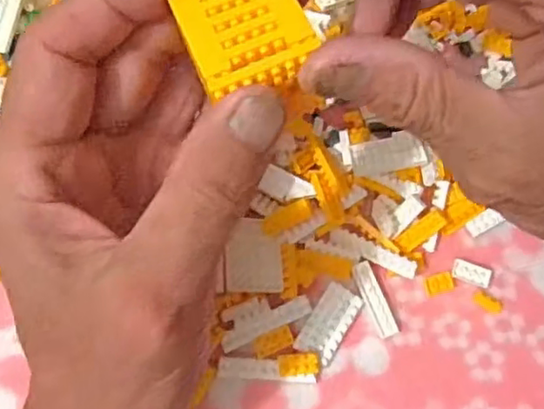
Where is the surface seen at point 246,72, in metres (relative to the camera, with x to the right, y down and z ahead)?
(-0.006, -0.035, 0.164)

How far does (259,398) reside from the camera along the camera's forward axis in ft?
0.861

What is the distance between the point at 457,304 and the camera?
27.2 centimetres

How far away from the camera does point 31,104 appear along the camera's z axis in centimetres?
17.4

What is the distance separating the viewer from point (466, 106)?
168 millimetres

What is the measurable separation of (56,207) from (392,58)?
0.320 feet

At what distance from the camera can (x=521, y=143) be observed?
0.167 m

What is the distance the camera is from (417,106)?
16.3cm

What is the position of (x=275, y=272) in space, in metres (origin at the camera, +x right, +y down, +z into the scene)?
(0.002, 0.028, 0.275)

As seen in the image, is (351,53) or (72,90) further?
(72,90)

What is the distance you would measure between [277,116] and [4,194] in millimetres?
74

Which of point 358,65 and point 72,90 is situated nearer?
point 358,65

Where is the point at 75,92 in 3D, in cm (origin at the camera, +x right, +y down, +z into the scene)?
(-5.5, -3.2, 18.0)

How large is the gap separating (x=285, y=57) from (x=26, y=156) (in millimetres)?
74

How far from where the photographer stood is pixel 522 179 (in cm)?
17.0

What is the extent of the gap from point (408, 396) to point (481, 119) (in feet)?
0.455

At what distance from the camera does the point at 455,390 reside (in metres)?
0.263

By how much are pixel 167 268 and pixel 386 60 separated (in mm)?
75

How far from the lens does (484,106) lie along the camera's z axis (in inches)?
6.59
